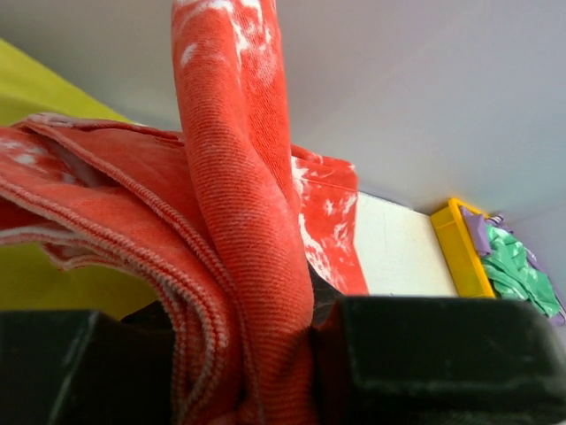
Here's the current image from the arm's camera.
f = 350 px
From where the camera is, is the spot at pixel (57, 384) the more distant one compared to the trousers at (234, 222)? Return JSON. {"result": false}
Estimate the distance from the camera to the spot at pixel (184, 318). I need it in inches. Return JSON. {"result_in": 2.8}
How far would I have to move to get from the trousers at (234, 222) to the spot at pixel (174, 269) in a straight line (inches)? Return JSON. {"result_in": 0.6}
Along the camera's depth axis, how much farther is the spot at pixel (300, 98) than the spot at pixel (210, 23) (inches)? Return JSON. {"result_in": 10.1}
